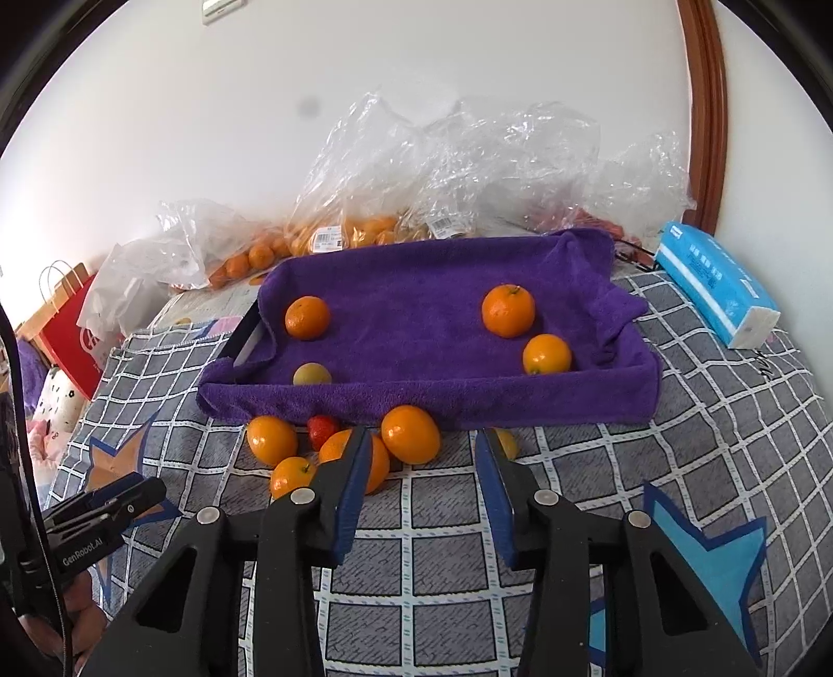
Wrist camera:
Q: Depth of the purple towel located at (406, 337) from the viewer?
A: Roughly 26.5 cm.
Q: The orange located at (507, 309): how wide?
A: Maybe 4.1 cm.
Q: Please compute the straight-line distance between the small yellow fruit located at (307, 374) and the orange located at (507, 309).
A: It's about 15.2 cm.
